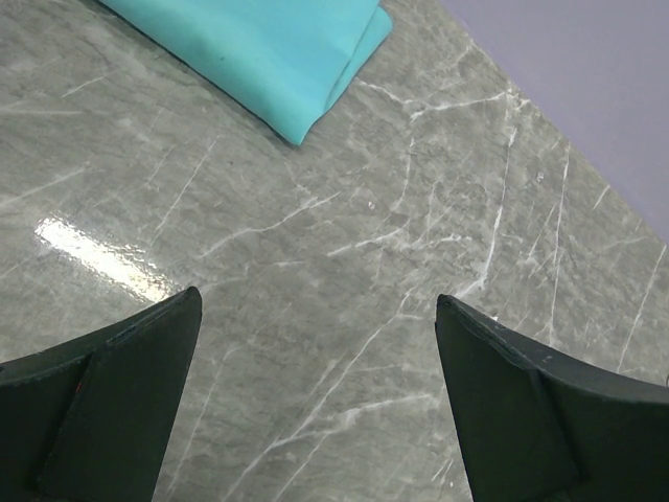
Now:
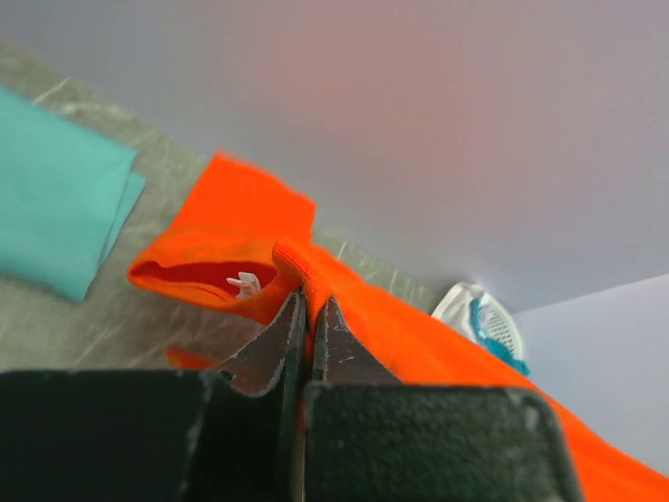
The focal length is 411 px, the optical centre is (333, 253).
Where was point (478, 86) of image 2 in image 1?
out of view
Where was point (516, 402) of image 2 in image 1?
on the gripper
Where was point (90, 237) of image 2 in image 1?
[323, 65]
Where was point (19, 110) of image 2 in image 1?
out of view
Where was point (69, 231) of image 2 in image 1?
[302, 48]
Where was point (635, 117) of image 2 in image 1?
out of view
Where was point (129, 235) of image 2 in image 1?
[360, 89]
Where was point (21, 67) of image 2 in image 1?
out of view
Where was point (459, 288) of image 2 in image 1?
out of view
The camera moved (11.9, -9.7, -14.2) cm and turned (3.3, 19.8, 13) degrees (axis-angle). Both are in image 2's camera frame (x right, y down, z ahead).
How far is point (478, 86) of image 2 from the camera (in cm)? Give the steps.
Match in image 1: out of view, so can't triangulate
Depth ≈ 50.9 cm
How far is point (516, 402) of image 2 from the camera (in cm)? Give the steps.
Match in image 1: it moves with the camera, so can't triangulate
Depth ≈ 3.3 cm
